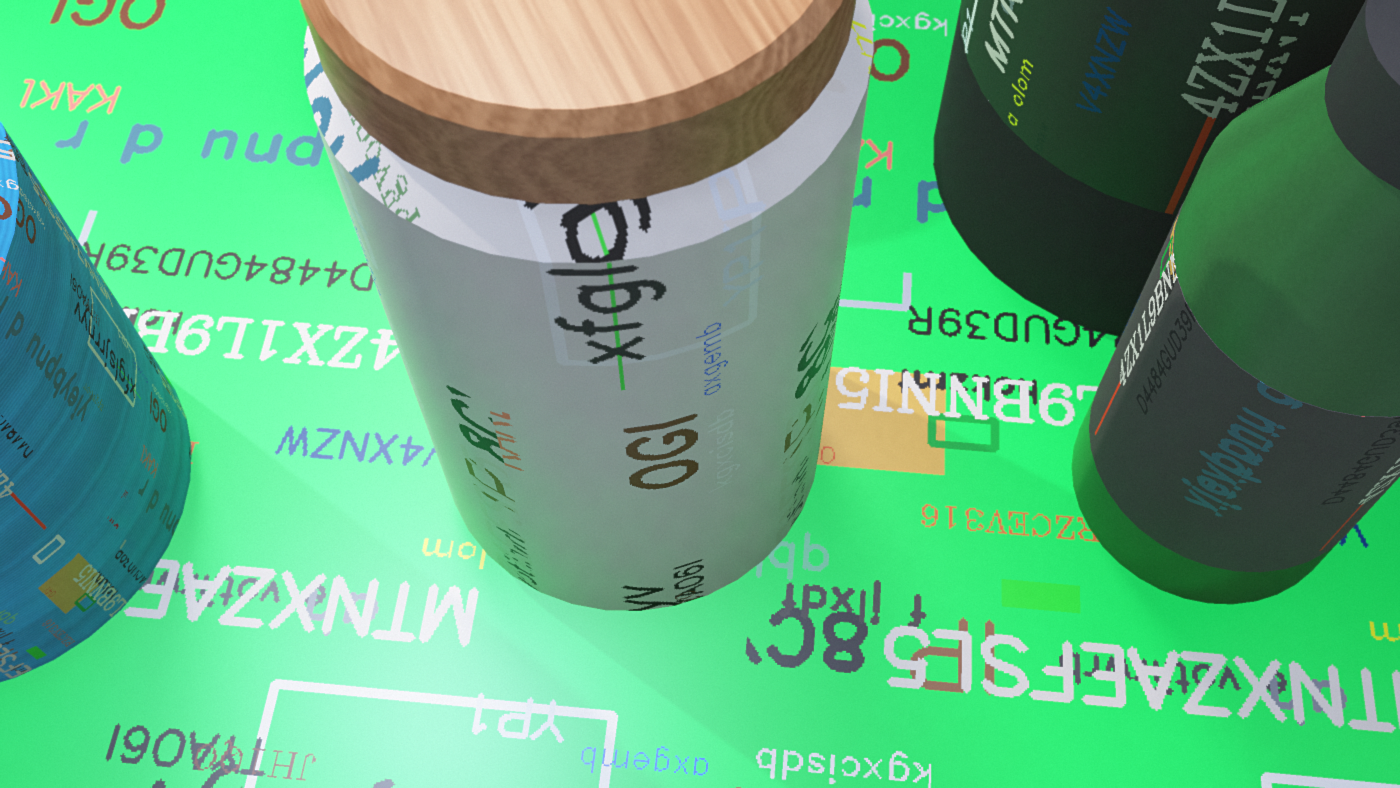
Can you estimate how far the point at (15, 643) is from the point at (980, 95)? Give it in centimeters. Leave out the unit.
19
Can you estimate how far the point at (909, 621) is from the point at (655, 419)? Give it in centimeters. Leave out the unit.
9
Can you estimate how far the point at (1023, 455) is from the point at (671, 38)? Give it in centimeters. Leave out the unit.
15
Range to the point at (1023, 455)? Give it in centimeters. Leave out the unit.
27
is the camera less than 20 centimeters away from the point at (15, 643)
nope
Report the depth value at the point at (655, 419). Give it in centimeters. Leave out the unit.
19
